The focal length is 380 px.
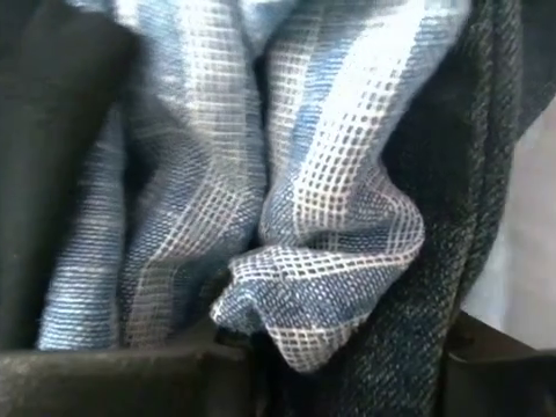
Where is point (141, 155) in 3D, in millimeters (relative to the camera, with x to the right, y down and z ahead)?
(-31, -12, 87)

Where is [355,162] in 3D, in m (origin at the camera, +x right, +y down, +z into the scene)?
(0.013, -0.008, 0.065)

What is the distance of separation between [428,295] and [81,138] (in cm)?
7.8

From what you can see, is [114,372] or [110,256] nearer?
[114,372]

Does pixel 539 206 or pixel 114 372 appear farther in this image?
pixel 539 206

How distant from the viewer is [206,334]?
6.3cm

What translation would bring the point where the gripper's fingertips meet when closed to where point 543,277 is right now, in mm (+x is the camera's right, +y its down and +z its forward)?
(78, 4, 17)

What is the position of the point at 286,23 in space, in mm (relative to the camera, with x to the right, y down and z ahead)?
(2, -36, 73)

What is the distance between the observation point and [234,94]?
0.077 meters

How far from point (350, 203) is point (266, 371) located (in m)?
0.043

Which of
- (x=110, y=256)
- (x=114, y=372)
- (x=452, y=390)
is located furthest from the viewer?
(x=110, y=256)

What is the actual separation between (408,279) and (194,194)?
1.88 inches

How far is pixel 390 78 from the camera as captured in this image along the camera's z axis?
0.061m

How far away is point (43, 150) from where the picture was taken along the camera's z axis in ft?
0.263

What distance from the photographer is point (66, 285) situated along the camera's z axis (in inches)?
3.19

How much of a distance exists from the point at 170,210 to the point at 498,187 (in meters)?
0.068

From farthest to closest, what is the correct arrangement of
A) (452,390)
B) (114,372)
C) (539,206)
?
(539,206) → (452,390) → (114,372)

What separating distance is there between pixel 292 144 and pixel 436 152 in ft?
0.094

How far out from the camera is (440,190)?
0.073 m

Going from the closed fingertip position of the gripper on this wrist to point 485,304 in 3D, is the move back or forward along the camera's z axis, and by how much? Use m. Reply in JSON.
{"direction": "forward", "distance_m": 0.032}

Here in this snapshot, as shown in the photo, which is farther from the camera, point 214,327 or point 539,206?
point 539,206

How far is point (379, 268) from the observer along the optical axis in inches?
2.66

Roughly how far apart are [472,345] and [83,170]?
83mm

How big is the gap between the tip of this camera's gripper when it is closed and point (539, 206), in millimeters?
85

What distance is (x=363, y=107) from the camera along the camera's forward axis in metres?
0.063

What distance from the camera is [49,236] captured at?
0.267 feet

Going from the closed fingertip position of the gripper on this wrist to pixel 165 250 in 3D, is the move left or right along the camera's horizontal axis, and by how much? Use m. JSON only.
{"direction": "left", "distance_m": 0.037}
